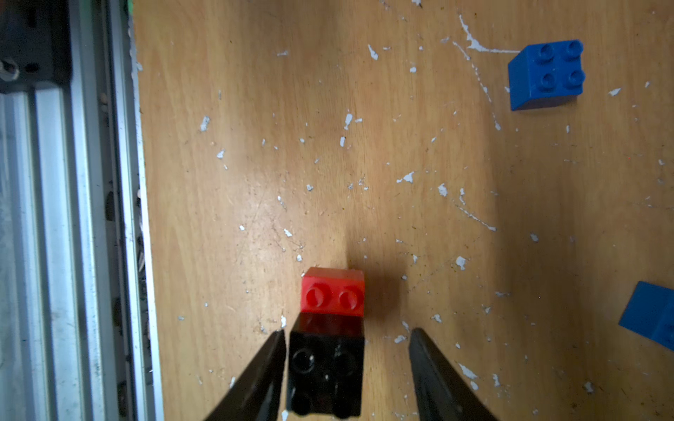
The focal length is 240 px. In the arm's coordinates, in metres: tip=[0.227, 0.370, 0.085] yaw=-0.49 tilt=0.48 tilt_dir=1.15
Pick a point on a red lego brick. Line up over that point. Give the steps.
Red lego brick: pixel (332, 295)
Going straight down, the gripper lands at: (342, 343)
Error right in the image: about -0.004 m
Error up in the image: about 0.012 m
Image right, in the arm's axes = (cos(yaw), sin(yaw)) = (cos(-0.49), sin(-0.49)) = (0.882, -0.471)
Image up, in the arm's axes = (-sin(yaw), cos(yaw)) = (0.471, 0.882)
Move = error right * image right + error up * image up = -0.004 * (0.882, -0.471) + 0.012 * (0.471, 0.882) = (0.002, 0.012) m
New position = tip + move = (0.227, 0.370) + (0.002, 0.012) = (0.229, 0.382) m
Distance to move = sqrt(0.002^2 + 0.012^2) = 0.012 m
Lined up before moving (within 0.02 m)? 0.012 < 0.02, so yes
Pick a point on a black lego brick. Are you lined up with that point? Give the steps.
Black lego brick: pixel (326, 368)
Going straight down, the gripper lands at: (342, 343)
Error right in the image: about -0.006 m
Error up in the image: about -0.006 m
Image right, in the arm's axes = (cos(yaw), sin(yaw)) = (cos(-0.49), sin(-0.49)) = (0.882, -0.471)
Image up, in the arm's axes = (-sin(yaw), cos(yaw)) = (0.471, 0.882)
Move = error right * image right + error up * image up = -0.006 * (0.882, -0.471) + (-0.006) * (0.471, 0.882) = (-0.008, -0.002) m
New position = tip + move = (0.227, 0.370) + (-0.008, -0.002) = (0.219, 0.368) m
Distance to move = sqrt((-0.008)^2 + (-0.002)^2) = 0.008 m
Lined up (within 0.02 m)? 0.008 < 0.02, so yes
